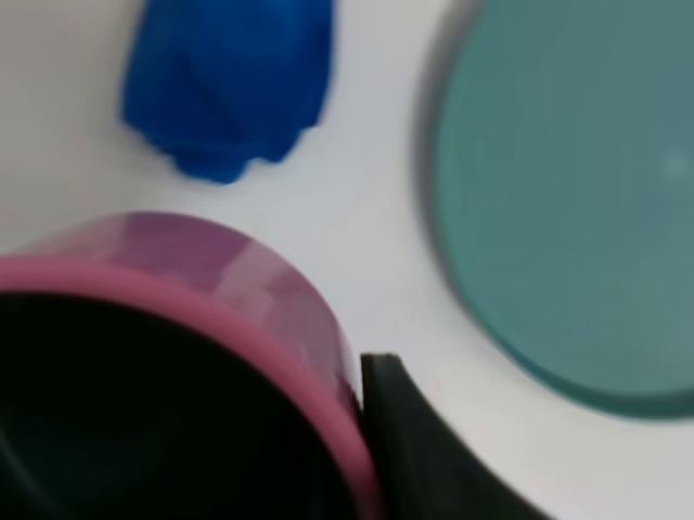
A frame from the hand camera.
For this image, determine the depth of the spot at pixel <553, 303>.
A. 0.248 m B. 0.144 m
A
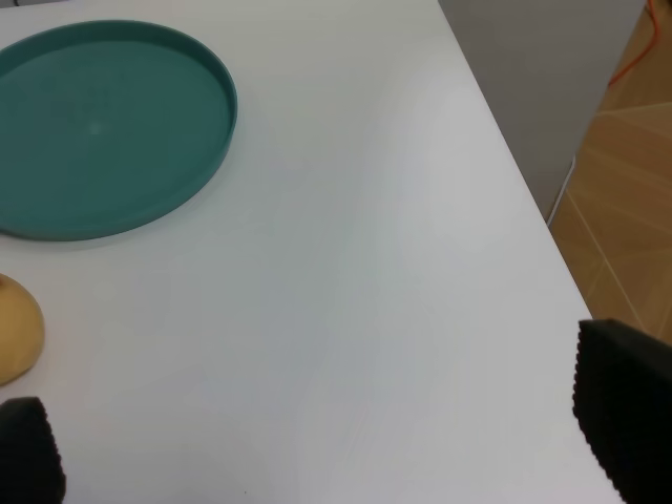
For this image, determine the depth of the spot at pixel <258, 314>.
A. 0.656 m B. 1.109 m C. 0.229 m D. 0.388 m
D
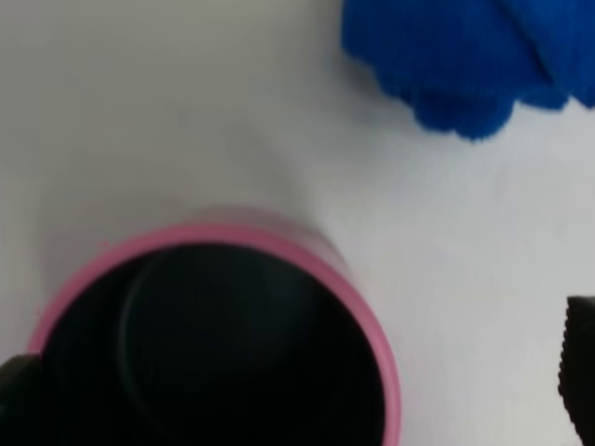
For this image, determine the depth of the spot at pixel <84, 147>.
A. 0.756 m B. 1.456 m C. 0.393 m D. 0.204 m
D
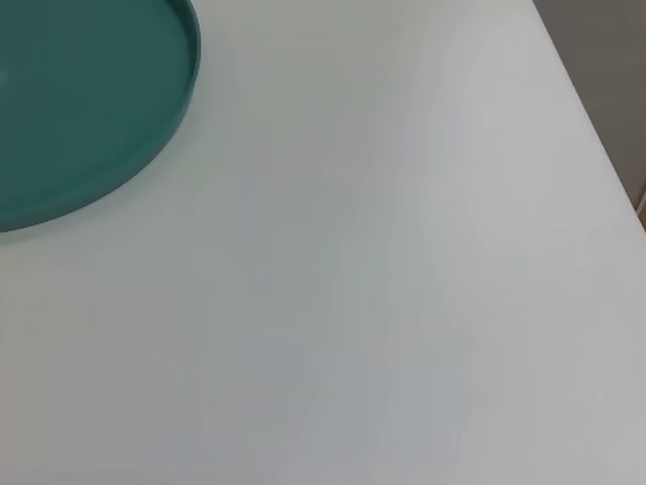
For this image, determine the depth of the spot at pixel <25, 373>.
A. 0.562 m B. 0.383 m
B
